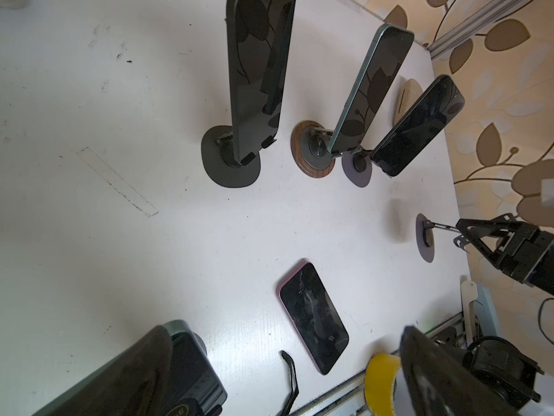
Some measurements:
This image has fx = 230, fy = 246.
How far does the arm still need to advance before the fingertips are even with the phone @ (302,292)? About 18.1 centimetres.
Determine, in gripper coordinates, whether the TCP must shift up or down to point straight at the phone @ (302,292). Down.
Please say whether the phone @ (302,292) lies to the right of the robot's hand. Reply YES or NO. YES.
